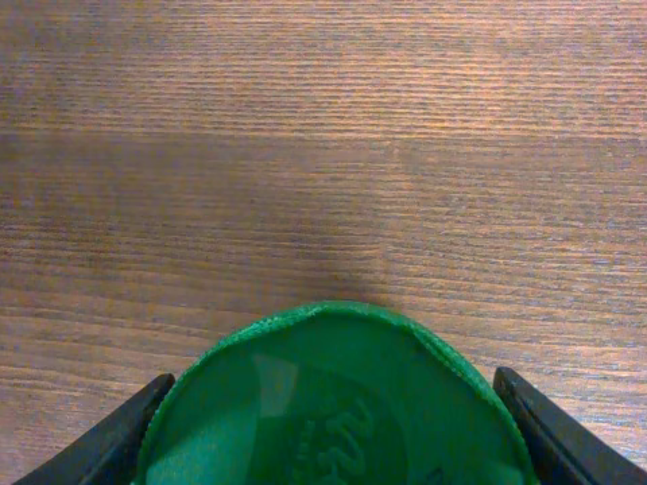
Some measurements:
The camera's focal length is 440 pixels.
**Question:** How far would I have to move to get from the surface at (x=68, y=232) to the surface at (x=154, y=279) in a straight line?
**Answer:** 4.4 cm

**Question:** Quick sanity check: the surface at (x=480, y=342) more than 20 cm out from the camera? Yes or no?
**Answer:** no

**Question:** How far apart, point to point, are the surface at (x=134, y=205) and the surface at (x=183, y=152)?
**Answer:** 2.9 cm

